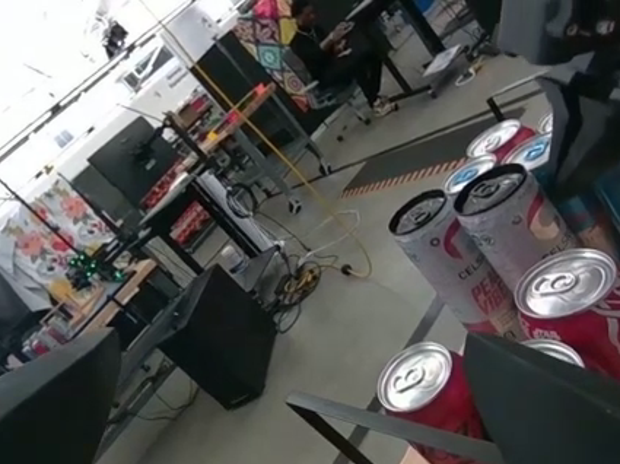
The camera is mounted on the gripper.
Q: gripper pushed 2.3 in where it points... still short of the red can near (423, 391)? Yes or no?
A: Yes.
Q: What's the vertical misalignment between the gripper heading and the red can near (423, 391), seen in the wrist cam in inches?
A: Should be 4.5 in down.
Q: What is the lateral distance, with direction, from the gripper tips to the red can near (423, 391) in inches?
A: For the red can near (423, 391): 3.8 in to the right.
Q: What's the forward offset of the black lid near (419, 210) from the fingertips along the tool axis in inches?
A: About 11.4 in.
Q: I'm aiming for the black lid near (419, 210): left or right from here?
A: That's right.
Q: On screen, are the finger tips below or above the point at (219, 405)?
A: In the photo, the finger tips are above the point at (219, 405).
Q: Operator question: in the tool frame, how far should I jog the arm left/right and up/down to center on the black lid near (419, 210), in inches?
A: The in-plane displacement from the gripper axis to the black lid near (419, 210) amounts to 5.1 in to the right and 1.4 in down.
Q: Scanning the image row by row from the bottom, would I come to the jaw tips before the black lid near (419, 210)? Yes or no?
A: Yes.
